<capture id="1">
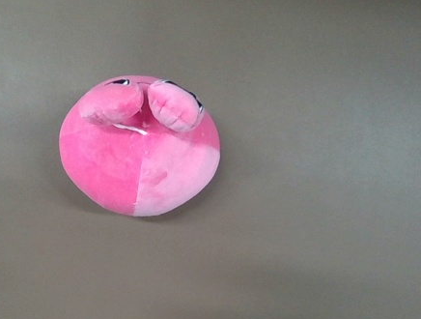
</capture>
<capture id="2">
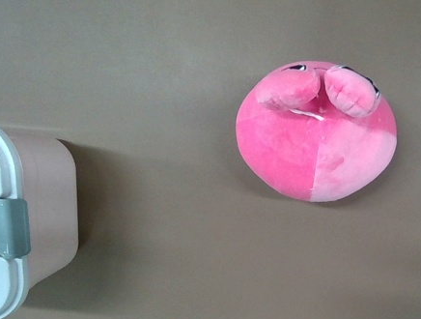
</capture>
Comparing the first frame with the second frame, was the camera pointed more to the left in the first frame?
No
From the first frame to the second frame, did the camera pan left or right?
Left
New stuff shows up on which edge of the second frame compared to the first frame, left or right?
Left
